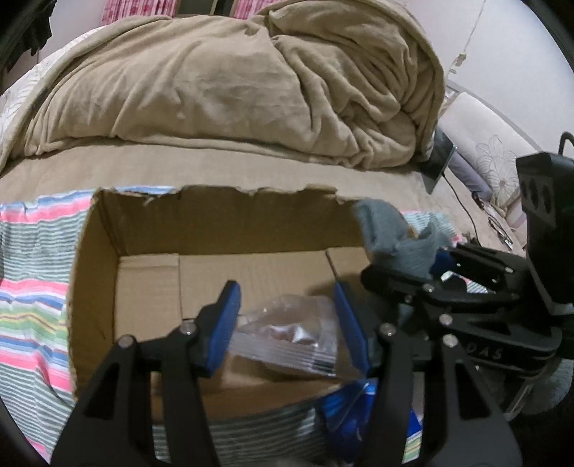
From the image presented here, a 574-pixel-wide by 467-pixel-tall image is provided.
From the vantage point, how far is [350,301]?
9.6cm

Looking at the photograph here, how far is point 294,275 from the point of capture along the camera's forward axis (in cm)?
19.0

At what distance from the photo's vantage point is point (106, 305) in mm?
104

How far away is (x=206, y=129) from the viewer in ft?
0.996

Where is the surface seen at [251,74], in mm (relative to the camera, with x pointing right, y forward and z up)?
(-52, 273, 243)

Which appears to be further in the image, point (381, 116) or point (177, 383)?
point (381, 116)

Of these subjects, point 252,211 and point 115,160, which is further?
point 115,160

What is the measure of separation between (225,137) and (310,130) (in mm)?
142

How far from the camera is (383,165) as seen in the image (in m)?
0.469

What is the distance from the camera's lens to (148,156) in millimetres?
268

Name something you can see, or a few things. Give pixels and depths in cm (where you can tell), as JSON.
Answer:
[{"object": "pillow", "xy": [495, 151]}, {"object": "open cardboard box", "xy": [222, 223], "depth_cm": 15.4}, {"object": "clear plastic bag", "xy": [291, 338]}, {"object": "heaped beige blanket", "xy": [233, 79], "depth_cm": 26.7}, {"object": "blue packet", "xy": [348, 406], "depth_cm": 10.4}, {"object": "sock", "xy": [391, 237], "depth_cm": 12.1}]

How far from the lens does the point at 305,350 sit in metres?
0.087

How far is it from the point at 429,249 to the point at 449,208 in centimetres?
56.4

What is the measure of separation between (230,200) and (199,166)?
0.184m

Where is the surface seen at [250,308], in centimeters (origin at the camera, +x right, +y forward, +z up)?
(-2.7, 15.9, -5.8)

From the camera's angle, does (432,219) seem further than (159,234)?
Yes

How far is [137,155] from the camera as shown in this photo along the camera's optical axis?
0.865 ft

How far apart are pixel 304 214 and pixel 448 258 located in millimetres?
123
